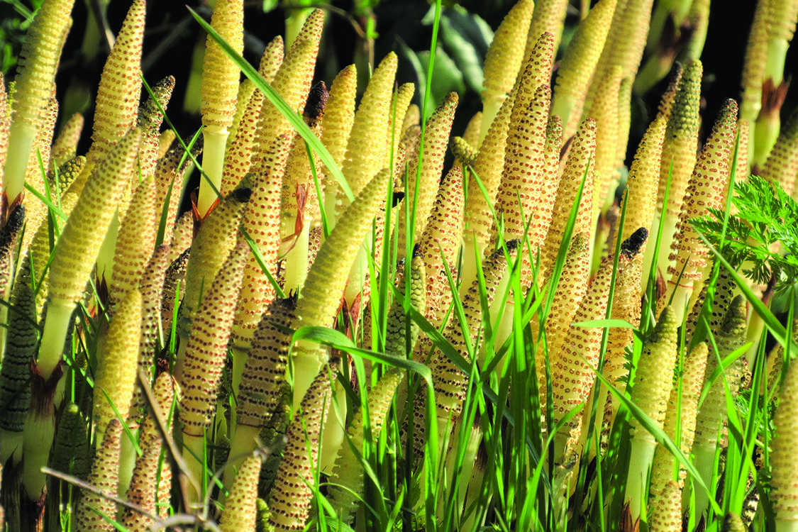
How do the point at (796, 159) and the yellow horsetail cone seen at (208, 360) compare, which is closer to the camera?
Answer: the yellow horsetail cone seen at (208, 360)
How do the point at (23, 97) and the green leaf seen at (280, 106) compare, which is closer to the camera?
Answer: the green leaf seen at (280, 106)
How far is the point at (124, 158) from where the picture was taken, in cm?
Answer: ~40.4 cm
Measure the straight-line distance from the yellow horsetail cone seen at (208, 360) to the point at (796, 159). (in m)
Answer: ~0.280 m
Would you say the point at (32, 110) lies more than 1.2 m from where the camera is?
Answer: no
